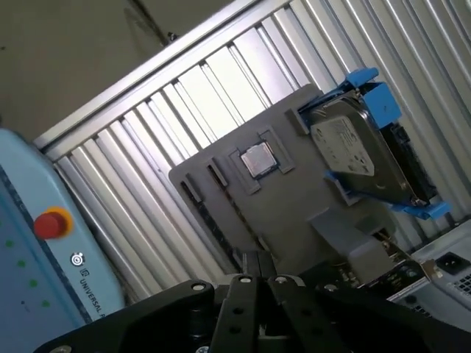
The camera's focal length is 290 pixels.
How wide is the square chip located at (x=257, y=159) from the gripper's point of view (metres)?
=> About 0.034 metres.
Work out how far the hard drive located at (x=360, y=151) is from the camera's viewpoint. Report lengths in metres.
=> I'd estimate 0.239 metres.
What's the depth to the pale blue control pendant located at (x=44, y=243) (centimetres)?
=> The pale blue control pendant located at (x=44, y=243) sits about 33.8 centimetres away.
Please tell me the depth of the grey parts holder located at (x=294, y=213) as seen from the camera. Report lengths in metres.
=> Close to 0.358 metres.
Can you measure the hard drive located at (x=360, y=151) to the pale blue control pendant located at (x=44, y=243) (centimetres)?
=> Straight line: 35.6 centimetres.
